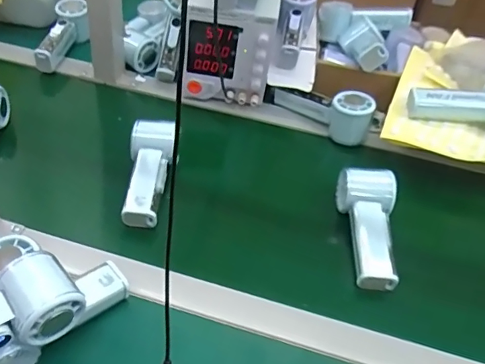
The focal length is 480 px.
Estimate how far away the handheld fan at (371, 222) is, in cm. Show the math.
Opposite edges: (365, 169), (368, 289)
Real size ≈ 14.0 cm
Size in pixels = sqrt((368 - 365)^2 + (289 - 169)^2) = 120 px
Depth = focal length * real size / size in pixels = 480 * 14.0 / 120 = 56.0 cm
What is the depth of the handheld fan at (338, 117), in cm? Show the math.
Opposite edges: (273, 101), (376, 105)
Real size ≈ 14.9 cm
Size in pixels = sqrt((376 - 273)^2 + (105 - 101)^2) = 103 px
Depth = focal length * real size / size in pixels = 480 * 14.9 / 103 = 69.4 cm
